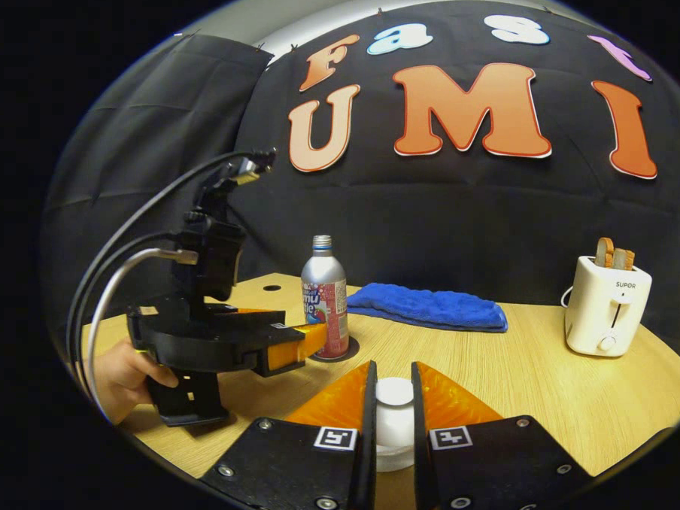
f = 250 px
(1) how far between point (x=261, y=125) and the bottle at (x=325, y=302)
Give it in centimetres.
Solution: 94.2
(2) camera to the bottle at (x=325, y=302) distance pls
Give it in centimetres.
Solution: 31.3
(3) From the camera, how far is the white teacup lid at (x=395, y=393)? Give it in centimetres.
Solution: 10.8
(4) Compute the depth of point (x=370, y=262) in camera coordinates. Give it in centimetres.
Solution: 64.2
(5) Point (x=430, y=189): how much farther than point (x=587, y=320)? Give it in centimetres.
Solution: 30.9
